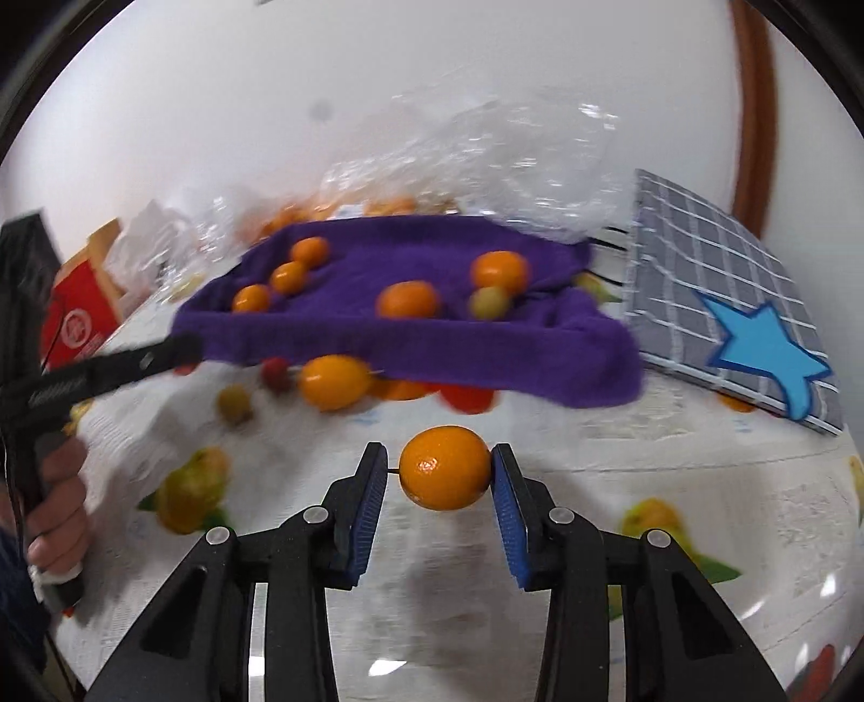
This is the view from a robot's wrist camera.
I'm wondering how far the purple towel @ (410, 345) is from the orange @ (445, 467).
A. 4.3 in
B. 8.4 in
A
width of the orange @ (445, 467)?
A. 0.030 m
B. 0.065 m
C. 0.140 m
A
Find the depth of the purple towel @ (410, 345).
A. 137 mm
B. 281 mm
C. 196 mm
C
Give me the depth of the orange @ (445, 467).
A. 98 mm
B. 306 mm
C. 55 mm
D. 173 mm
A
